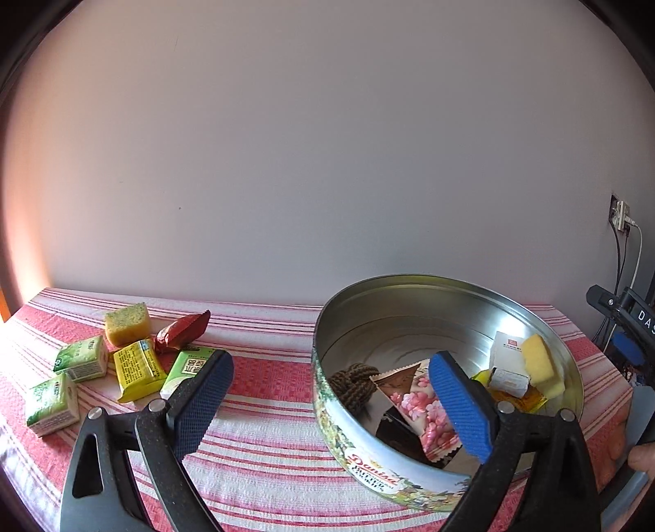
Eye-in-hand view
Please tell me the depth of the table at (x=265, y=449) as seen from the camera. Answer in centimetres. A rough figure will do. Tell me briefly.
Around 17 cm.
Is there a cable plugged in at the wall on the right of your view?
Yes, there is.
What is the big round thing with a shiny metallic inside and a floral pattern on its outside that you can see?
It is a large round metal tin.
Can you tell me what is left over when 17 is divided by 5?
The remainder is 2.
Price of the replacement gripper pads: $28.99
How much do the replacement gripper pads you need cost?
The replacement gripper pads cost $28.99.
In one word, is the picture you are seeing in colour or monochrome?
Colour
